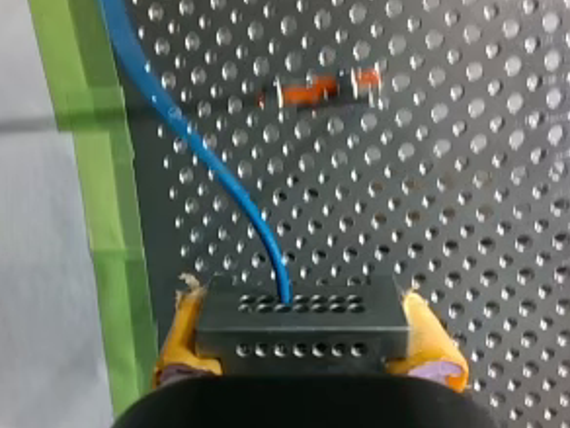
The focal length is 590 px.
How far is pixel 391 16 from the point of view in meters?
0.33

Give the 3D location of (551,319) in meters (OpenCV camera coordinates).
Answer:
(0.157, 0.062, 0.344)

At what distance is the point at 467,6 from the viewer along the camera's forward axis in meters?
0.32

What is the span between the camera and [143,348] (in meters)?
0.41

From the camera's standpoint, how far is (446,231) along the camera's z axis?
0.35m

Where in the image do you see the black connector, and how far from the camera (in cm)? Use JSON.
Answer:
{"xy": [325, 325], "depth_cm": 11.1}

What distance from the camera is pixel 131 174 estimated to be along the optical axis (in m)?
0.39

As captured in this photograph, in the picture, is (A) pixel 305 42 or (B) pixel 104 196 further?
(B) pixel 104 196

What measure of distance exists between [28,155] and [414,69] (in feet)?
0.86

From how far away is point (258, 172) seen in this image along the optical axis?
0.37 meters

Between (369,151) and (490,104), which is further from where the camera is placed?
(369,151)

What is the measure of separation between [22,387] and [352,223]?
0.967 ft

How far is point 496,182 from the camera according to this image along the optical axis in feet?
1.10

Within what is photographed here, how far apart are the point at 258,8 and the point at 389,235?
0.503 feet

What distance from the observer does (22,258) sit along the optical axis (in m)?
0.43

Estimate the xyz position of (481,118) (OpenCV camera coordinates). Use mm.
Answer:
(109, -53, 329)

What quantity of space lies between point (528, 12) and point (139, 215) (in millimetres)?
261

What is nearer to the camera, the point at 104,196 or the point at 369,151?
the point at 369,151
